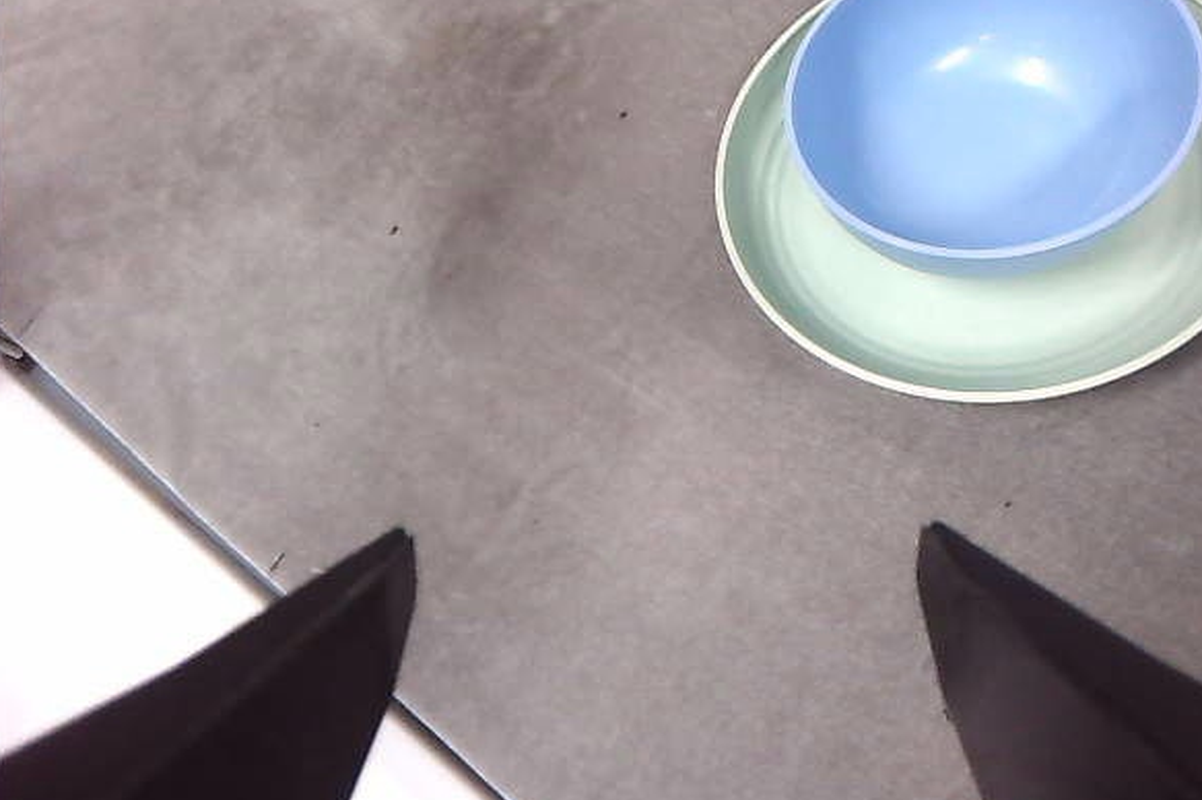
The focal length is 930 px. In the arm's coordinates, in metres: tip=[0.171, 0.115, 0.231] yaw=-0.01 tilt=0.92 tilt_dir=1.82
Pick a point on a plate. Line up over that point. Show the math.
Plate: at (1021, 326)
Where the gripper would land: (872, 727)
Error right in the image: about 0.068 m
Error up in the image: about 0.133 m
Image right, in the arm's axes = (cos(yaw), sin(yaw)) = (cos(-0.01), sin(-0.01)) = (1.000, -0.010)
Image up, in the arm's axes = (-sin(yaw), cos(yaw)) = (0.010, 1.000)
Move = error right * image right + error up * image up = 0.068 * (1.000, -0.010) + 0.133 * (0.010, 1.000) = (0.069, 0.132) m
Goal = tip + move = (0.171, 0.115) + (0.069, 0.132) = (0.240, 0.247) m
Distance to move = sqrt(0.069^2 + 0.132^2) = 0.149 m
Already lined up (within 0.02 m)? 0.149 >= 0.02, so no
